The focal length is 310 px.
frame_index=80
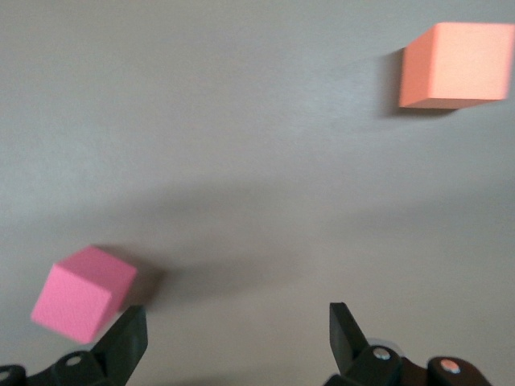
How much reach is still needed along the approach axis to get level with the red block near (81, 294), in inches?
Depth-wise, along the approach, the red block near (81, 294) lies in front of the fingers by 4.8 in.
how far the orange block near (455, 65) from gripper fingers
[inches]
The separation between the fingertips and the orange block near (455, 65) measures 10.3 in.
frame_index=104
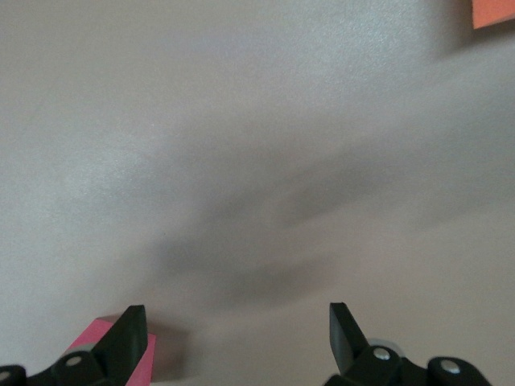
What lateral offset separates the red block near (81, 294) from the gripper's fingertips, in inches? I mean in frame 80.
The arm's lateral step to align the jaws with the red block near (81, 294) is 6.1 in left.
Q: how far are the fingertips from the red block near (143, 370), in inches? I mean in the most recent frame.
Distance from the claw tips to the red block near (143, 370) is estimated at 6.4 in.
